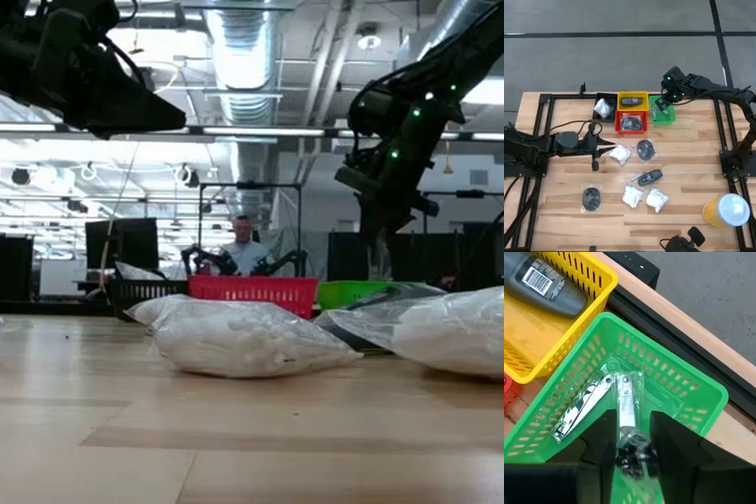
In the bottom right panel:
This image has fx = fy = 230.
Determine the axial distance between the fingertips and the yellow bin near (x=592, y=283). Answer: Roughly 13.0 cm
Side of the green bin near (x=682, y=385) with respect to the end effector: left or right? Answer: Right
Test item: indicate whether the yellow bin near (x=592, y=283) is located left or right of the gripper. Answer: Left
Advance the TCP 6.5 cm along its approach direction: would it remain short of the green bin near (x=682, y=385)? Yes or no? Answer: Yes
